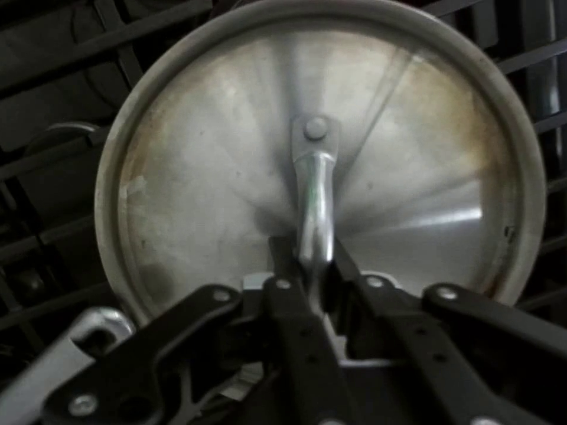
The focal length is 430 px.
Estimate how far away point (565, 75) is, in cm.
30.4
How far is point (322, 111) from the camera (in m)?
0.169
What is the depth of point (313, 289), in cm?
14.8
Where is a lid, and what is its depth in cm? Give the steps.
Position in the image: (358, 62)
Endpoints: (100, 166), (538, 143)
Size in the image = √((538 - 100)² + (166 - 143)²) = 439 px
True size ≈ 17.4 cm
Depth = focal length × true size / size in the image = 430 × 17.4 / 439 = 17.0 cm
